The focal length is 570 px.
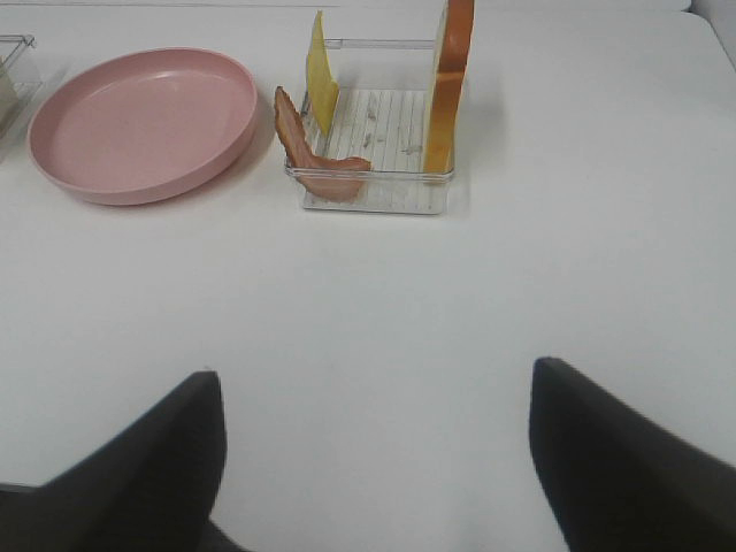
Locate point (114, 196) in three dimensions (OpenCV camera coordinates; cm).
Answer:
(-20.5, -4.7, 46.7)

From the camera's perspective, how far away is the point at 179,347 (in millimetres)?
403

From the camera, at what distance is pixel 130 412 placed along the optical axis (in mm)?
374

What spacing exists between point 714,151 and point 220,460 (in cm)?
52.6

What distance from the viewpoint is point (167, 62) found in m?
0.594

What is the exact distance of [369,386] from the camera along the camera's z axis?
377 millimetres

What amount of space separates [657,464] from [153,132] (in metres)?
0.544

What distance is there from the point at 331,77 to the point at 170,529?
0.538m

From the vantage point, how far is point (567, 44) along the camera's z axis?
61.8cm

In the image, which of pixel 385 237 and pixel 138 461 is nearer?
pixel 138 461

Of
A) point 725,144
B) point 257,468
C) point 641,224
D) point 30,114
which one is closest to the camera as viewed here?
point 257,468

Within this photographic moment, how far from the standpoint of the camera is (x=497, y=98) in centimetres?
56.7

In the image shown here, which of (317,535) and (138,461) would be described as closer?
(138,461)

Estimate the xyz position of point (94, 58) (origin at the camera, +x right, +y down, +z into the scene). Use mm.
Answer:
(-302, -217, 642)

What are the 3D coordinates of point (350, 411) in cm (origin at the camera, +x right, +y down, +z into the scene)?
(-1.1, 10.0, 36.7)

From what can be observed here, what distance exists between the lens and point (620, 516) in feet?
0.276

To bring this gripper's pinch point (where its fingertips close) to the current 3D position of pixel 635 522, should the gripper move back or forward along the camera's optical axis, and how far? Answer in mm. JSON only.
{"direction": "back", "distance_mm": 41}

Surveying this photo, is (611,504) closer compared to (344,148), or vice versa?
(611,504)

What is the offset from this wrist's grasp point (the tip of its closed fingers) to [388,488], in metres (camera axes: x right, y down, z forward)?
(0.012, 0.105, 0.216)

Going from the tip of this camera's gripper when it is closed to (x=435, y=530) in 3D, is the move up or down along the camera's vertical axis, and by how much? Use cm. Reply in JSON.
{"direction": "down", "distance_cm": 12.1}

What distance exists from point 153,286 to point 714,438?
0.389 m

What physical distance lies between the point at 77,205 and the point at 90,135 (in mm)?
87

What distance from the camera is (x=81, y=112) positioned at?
56.1 centimetres

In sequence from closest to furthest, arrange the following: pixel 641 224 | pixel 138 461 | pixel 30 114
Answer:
1. pixel 138 461
2. pixel 641 224
3. pixel 30 114

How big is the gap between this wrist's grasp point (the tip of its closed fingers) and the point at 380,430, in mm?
250

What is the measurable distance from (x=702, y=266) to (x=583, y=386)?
38.5 cm

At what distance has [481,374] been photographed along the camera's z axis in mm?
378
